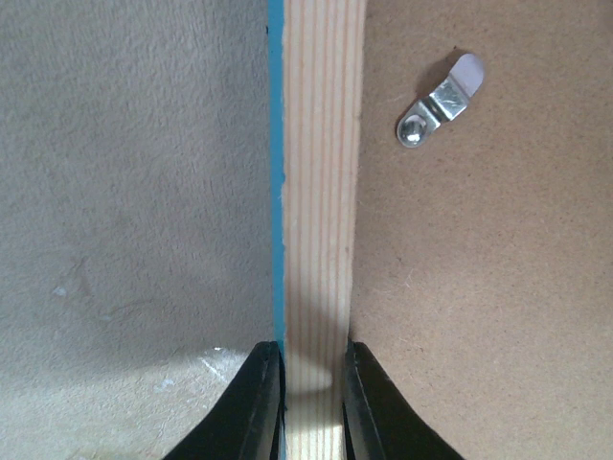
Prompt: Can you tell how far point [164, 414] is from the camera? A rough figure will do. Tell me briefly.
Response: The camera is 10 cm from point [164, 414].

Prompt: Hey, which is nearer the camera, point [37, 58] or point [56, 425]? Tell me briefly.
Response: Looks like point [37, 58].

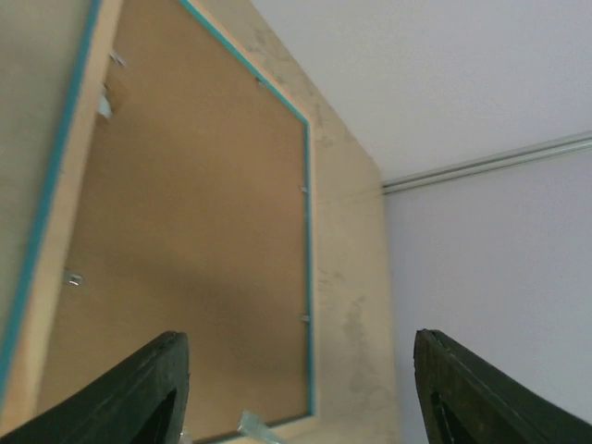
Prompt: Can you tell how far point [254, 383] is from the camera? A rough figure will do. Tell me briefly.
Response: The camera is 36 cm from point [254, 383].

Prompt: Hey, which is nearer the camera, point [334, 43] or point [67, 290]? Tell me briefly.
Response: Looks like point [67, 290].

